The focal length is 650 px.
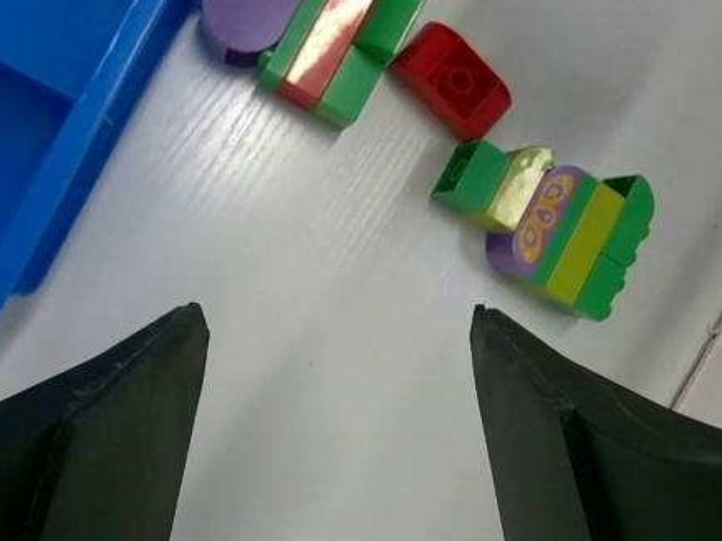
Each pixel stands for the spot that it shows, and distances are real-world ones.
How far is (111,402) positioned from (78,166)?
0.15 metres

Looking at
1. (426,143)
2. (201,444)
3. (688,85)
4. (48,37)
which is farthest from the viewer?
(688,85)

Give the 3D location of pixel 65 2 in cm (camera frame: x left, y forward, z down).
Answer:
(13.3, 28.7, -12.1)

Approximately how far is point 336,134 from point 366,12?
0.202ft

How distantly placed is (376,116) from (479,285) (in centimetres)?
10.5

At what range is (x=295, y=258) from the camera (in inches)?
12.79

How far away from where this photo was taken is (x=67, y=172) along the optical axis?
0.716ft

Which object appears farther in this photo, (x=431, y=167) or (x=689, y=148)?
(x=689, y=148)

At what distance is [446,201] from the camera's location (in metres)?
0.33

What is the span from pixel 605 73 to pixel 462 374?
0.19 metres

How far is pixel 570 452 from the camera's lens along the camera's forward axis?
0.269ft

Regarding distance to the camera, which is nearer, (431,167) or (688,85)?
(431,167)

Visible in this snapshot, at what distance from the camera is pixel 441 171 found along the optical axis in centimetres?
34.2

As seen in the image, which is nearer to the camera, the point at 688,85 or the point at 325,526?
the point at 325,526

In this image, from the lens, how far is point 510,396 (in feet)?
0.37

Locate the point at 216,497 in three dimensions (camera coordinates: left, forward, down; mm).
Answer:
(71, 321, 111)

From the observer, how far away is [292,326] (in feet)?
1.07

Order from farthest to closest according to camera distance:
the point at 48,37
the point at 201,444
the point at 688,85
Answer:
the point at 688,85
the point at 201,444
the point at 48,37

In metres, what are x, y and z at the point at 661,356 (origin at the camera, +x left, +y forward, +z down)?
(-0.177, 0.383, 0.051)

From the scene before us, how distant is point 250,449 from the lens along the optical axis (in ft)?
1.06

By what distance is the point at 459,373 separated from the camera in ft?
1.15

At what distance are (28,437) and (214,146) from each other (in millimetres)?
250

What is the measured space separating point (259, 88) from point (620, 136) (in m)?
0.21
